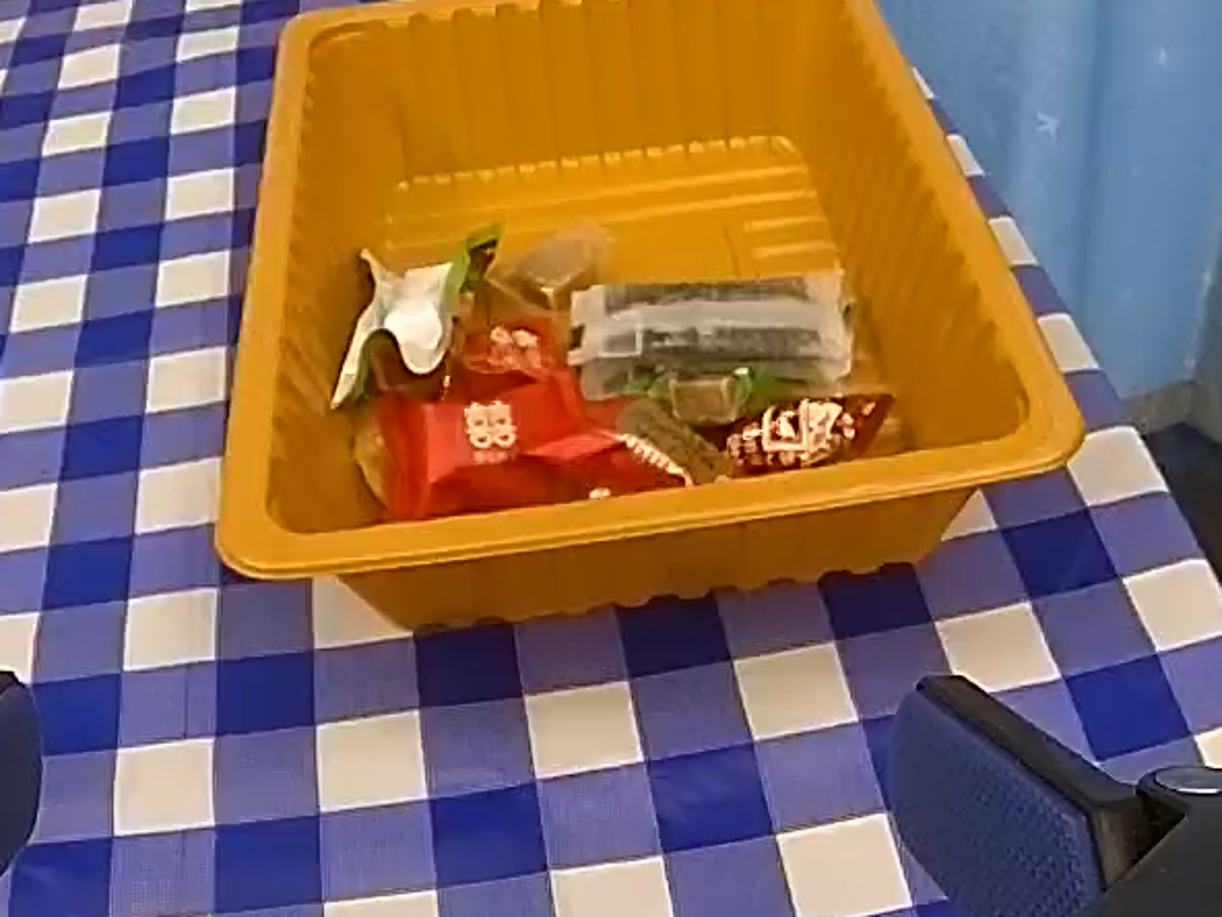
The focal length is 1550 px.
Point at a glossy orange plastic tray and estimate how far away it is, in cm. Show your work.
Pixel: (969, 222)
Edge pixels: (238, 341), (1000, 240)
Span in the image = √((1000 - 238)² + (341 - 240)²) = 769 px
True span ≈ 21.6 cm
Depth = focal length × true span / span in the image = 1550 × 21.6 / 769 = 43.5 cm
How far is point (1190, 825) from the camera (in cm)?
8.3
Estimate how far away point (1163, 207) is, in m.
1.189
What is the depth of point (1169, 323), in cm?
127.1
